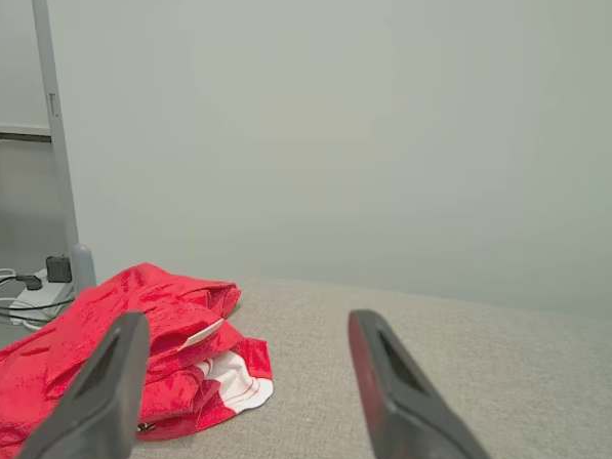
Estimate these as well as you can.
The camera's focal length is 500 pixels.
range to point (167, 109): 78.9 cm
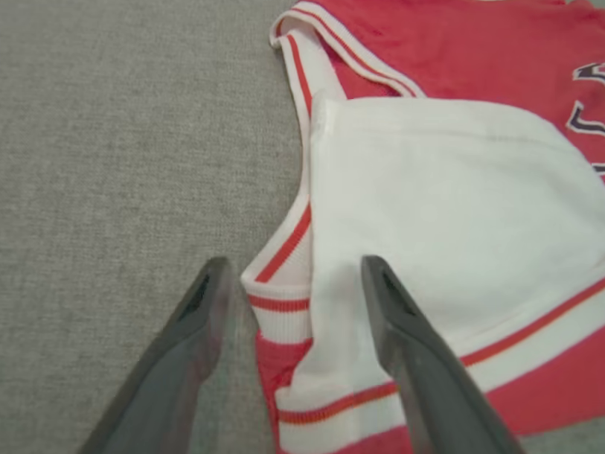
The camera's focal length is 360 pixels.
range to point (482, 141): 14.4 cm
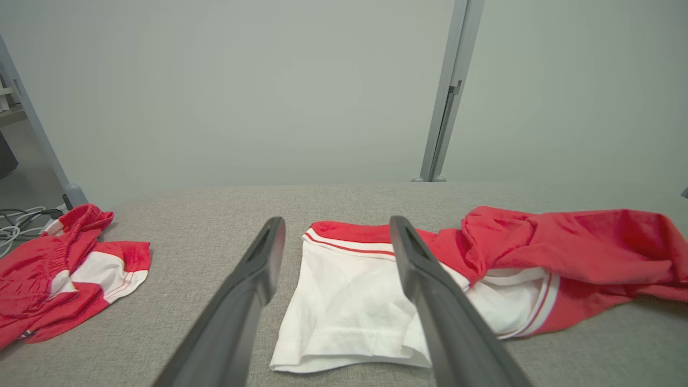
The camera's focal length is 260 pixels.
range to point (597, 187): 48.1 cm
